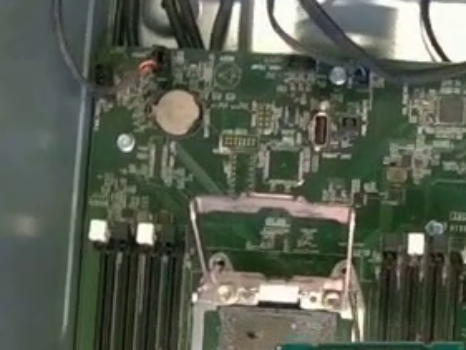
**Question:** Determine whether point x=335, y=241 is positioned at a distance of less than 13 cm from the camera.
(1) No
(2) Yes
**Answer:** 1

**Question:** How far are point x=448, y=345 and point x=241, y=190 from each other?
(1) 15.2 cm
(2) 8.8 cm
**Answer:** 1

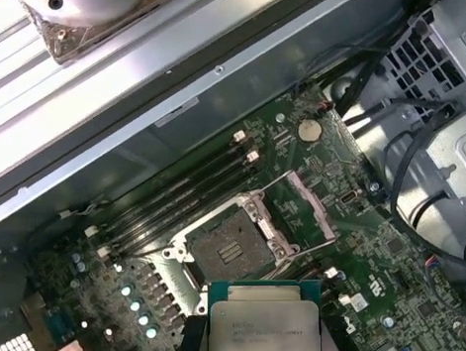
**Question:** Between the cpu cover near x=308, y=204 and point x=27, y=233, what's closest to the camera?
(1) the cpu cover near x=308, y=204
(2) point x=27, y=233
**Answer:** 2

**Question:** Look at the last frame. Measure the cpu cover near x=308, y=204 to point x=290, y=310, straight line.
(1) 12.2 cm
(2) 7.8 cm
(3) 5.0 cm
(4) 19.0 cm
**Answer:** 4

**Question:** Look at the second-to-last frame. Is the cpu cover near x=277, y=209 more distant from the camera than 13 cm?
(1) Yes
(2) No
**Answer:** 1

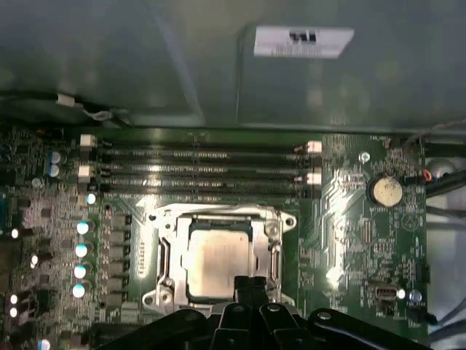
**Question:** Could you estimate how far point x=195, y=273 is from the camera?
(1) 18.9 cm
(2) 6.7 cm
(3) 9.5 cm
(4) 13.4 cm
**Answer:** 1

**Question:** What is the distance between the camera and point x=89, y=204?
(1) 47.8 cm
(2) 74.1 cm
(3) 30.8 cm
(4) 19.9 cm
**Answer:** 4

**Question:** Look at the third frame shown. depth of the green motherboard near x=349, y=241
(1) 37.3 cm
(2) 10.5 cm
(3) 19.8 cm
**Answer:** 3

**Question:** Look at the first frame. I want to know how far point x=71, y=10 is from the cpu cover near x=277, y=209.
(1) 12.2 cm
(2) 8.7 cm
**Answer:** 1

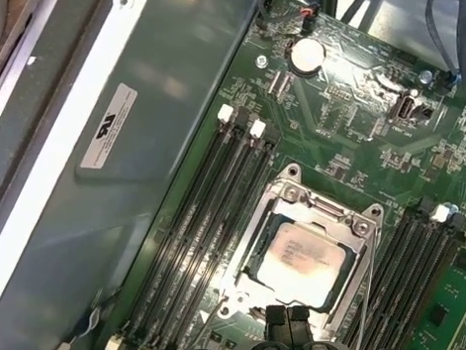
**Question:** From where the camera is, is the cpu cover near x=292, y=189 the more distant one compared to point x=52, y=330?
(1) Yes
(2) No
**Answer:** 1

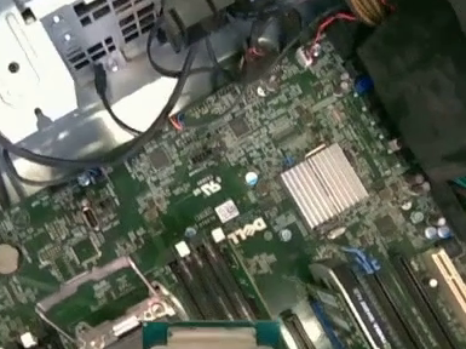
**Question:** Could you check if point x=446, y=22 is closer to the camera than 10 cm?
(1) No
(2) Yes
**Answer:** 1

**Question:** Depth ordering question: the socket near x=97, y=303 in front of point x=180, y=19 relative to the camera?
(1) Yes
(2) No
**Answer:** 2

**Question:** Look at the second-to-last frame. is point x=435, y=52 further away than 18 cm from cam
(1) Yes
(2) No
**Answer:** 1

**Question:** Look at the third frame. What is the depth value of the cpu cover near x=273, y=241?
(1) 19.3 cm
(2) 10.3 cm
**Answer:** 1

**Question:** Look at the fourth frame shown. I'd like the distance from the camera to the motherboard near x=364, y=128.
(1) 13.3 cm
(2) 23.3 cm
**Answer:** 2

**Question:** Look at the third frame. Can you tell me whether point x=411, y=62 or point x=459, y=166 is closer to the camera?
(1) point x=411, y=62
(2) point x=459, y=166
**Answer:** 1

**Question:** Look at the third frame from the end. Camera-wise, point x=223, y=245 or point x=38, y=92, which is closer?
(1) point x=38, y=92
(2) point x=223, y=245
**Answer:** 1

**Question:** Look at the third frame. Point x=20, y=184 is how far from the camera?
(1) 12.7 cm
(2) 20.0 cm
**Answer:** 2

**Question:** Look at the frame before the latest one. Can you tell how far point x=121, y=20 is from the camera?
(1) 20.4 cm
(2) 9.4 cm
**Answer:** 2

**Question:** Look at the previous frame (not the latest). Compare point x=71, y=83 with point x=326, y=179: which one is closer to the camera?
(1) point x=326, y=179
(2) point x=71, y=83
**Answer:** 2

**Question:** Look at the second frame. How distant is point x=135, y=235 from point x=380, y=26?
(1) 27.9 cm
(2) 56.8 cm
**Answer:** 1

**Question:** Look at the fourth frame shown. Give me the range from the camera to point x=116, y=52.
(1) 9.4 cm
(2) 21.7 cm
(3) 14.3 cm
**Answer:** 1

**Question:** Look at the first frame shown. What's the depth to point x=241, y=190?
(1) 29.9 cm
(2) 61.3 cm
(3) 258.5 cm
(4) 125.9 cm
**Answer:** 1

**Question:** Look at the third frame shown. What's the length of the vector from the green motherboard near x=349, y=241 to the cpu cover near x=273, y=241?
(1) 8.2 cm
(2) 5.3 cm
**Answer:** 2

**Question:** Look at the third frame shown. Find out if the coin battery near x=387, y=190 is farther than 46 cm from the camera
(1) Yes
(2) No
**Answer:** 2

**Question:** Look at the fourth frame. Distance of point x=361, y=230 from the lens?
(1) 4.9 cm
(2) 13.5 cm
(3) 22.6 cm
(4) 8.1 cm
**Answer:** 3

